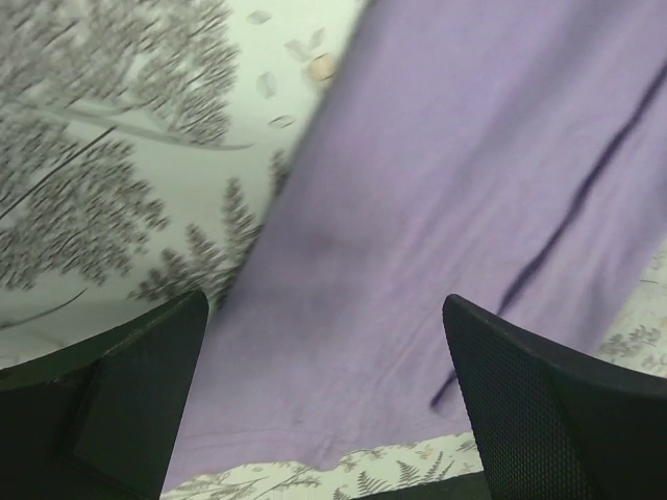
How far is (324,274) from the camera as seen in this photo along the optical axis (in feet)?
0.564

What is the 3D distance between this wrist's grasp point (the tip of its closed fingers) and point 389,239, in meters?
0.047

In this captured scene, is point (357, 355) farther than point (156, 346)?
Yes

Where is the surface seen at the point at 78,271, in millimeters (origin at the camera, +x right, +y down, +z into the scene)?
(-79, 6, 129)

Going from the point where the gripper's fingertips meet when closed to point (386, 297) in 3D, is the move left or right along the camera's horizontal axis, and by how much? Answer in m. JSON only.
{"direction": "right", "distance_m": 0.030}

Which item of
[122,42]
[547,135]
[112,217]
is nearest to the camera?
[122,42]

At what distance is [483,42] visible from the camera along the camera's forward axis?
0.149m

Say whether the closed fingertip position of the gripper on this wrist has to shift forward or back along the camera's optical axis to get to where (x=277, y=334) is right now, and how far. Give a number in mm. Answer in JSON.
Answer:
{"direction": "forward", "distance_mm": 28}

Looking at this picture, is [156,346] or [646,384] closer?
[646,384]

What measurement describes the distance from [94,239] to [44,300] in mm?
27

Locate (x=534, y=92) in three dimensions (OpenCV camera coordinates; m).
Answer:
(0.088, -0.068, 0.171)

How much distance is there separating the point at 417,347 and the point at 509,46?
0.493 feet

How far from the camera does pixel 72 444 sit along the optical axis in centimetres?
7.3

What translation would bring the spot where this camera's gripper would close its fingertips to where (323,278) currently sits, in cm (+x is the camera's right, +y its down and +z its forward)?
(0.1, -0.8, 2.4)

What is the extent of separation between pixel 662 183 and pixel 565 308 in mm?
96

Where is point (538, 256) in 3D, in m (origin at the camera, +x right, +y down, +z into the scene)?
(0.122, 0.002, 0.232)

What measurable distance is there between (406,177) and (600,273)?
189 millimetres

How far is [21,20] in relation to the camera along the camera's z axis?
9.5 centimetres

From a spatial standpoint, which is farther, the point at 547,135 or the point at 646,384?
the point at 547,135

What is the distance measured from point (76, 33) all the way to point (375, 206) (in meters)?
0.111

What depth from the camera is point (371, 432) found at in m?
0.250

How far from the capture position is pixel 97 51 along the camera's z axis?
4.10 inches

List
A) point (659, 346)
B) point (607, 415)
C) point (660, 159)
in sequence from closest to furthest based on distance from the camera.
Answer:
point (607, 415) → point (660, 159) → point (659, 346)

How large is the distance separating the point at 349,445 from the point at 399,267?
125 millimetres

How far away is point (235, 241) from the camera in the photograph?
0.482ft

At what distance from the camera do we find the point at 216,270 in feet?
0.491

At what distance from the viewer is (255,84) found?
0.407 ft
